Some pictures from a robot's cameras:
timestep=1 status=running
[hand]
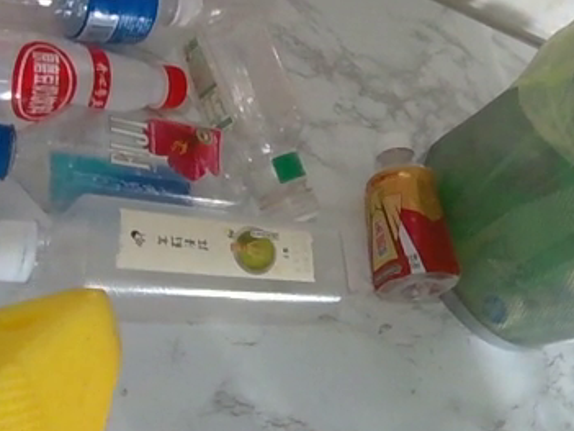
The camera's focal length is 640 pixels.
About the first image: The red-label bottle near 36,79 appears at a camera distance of 353 mm.
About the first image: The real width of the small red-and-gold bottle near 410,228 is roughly 59 mm.
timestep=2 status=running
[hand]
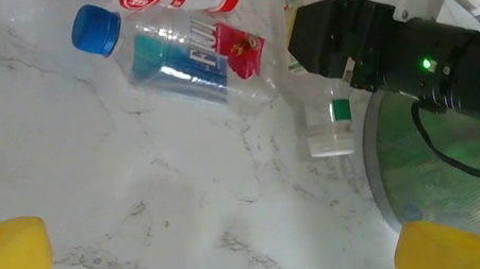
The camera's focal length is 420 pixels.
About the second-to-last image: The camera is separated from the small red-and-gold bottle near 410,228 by 480 mm.
